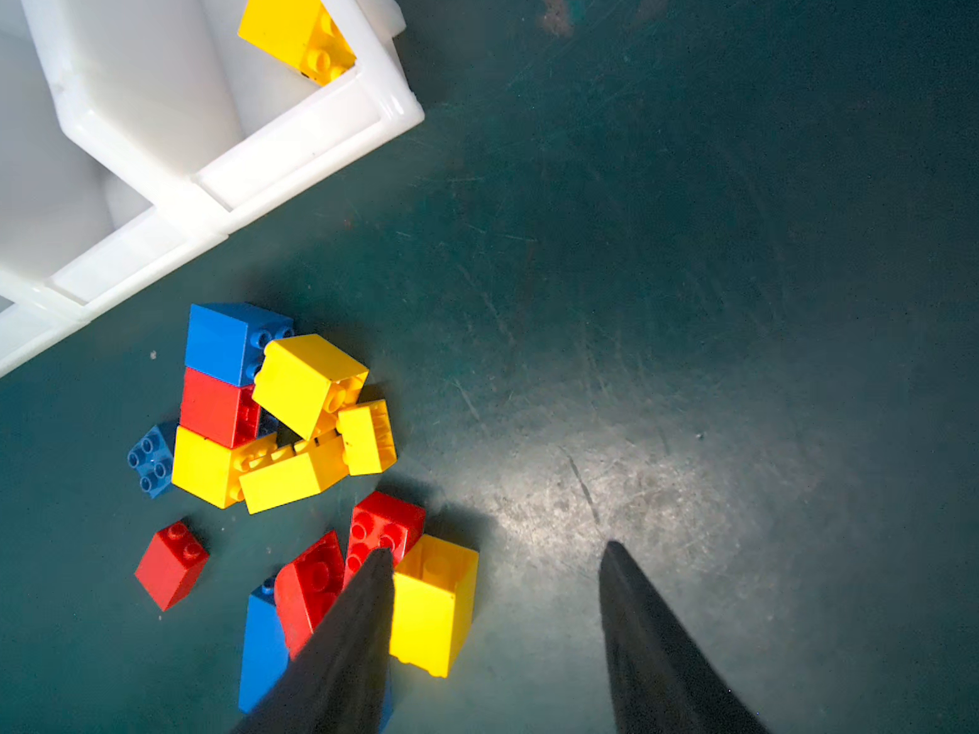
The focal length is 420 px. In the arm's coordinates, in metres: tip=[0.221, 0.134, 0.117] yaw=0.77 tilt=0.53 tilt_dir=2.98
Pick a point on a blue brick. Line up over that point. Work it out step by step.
Blue brick: at (231, 332)
Going straight down, the gripper lands at: (557, 436)
Error right in the image ≈ -0.161 m
Error up in the image ≈ 0.046 m
Image right, in the arm's axes = (cos(yaw), sin(yaw)) = (cos(0.77), sin(0.77)) = (0.718, 0.696)
Image up, in the arm's axes = (-sin(yaw), cos(yaw)) = (-0.696, 0.718)
Move = error right * image right + error up * image up = -0.161 * (0.718, 0.696) + 0.046 * (-0.696, 0.718) = (-0.148, -0.079) m
New position = tip + move = (0.221, 0.134) + (-0.148, -0.079) = (0.073, 0.055) m
Distance to move = sqrt((-0.148)^2 + (-0.079)^2) = 0.168 m
Lined up already (within 0.02 m)? 0.168 >= 0.02, so no
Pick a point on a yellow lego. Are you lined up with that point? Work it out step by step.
Yellow lego: at (436, 570)
Going straight down, the gripper lands at: (557, 436)
Error right in the image ≈ -0.054 m
Error up in the image ≈ -0.060 m
Image right, in the arm's axes = (cos(yaw), sin(yaw)) = (cos(0.77), sin(0.77)) = (0.718, 0.696)
Image up, in the arm's axes = (-sin(yaw), cos(yaw)) = (-0.696, 0.718)
Move = error right * image right + error up * image up = -0.054 * (0.718, 0.696) + (-0.060) * (-0.696, 0.718) = (0.003, -0.081) m
New position = tip + move = (0.221, 0.134) + (0.003, -0.081) = (0.224, 0.053) m
Distance to move = sqrt(0.003^2 + (-0.081)^2) = 0.081 m
Lined up (within 0.02 m)? 0.081 >= 0.02, so no
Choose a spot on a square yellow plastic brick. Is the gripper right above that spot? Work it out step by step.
Square yellow plastic brick: at (210, 465)
Going straight down, the gripper lands at: (557, 436)
Error right in the image ≈ -0.181 m
Error up in the image ≈ -0.021 m
Image right, in the arm's axes = (cos(yaw), sin(yaw)) = (cos(0.77), sin(0.77)) = (0.718, 0.696)
Image up, in the arm's axes = (-sin(yaw), cos(yaw)) = (-0.696, 0.718)
Move = error right * image right + error up * image up = -0.181 * (0.718, 0.696) + (-0.021) * (-0.696, 0.718) = (-0.115, -0.141) m
New position = tip + move = (0.221, 0.134) + (-0.115, -0.141) = (0.106, -0.007) m
Distance to move = sqrt((-0.115)^2 + (-0.141)^2) = 0.182 m
Lined up (within 0.02 m)? 0.182 >= 0.02, so no
